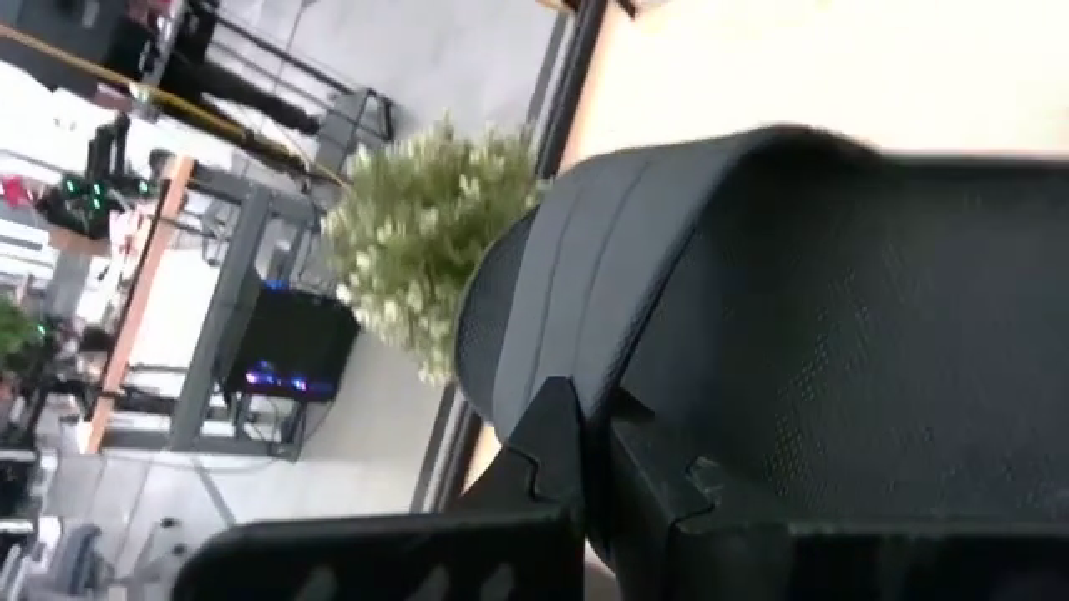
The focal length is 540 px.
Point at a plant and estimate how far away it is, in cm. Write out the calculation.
Position in the image: (443, 189)
Edge pixels: (372, 330), (465, 139)
Size in the image = √((465 − 372)² + (330 − 139)²) = 212 px
True size ≈ 14.8 cm
Distance from the camera = focal length × true size / size in the image = 540 × 14.8 / 212 = 37.7 cm
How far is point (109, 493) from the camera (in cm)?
427.8
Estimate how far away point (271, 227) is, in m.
2.550
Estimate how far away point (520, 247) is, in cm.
17.3
